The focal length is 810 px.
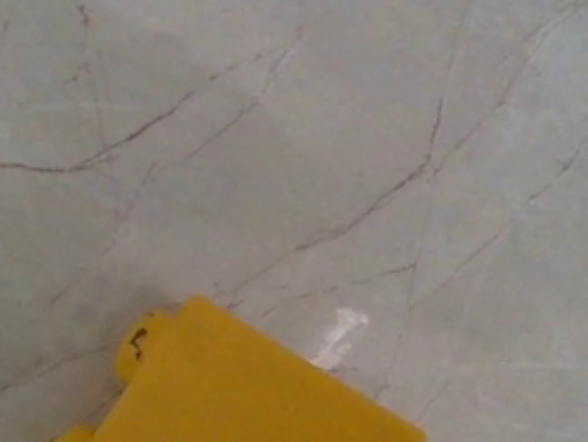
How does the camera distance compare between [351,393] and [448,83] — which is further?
[448,83]

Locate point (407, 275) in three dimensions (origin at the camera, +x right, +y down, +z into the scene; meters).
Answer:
(0.015, 0.008, 0.113)

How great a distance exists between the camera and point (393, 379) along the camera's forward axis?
0.112m

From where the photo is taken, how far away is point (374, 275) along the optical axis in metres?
0.111

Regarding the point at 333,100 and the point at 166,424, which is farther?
the point at 333,100

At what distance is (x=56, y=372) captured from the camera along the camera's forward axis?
9.5cm

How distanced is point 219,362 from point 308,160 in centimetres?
3.4

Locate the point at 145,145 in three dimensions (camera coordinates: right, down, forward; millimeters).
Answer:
(-19, -9, 100)

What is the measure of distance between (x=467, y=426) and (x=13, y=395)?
0.062 m

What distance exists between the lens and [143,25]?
10.0 cm

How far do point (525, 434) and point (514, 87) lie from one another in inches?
1.95

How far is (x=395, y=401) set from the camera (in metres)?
0.112

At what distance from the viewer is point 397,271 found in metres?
0.112

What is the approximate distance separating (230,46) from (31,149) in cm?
2.9

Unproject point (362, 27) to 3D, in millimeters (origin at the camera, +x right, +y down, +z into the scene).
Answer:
(9, -26, 112)

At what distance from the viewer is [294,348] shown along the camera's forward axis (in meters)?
0.107

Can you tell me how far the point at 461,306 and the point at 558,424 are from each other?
0.078 ft

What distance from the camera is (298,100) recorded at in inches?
4.25

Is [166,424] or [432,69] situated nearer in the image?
[166,424]

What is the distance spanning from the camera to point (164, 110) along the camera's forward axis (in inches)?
3.97
